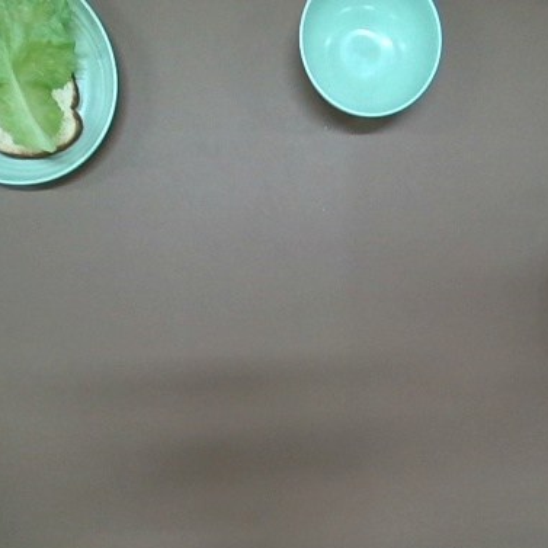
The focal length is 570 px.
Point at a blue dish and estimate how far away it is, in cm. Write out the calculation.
Location: (372, 51)
Opposite edges: (303, 58), (439, 58)
Size in pixels = 439 - 303 = 136 px
Actual size ~ 13.0 cm
Depth = focal length * actual size / size in pixels = 570 * 13.0 / 136 = 54.5 cm
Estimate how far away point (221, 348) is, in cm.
61.9
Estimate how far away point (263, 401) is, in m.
0.64
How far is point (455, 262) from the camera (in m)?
0.62
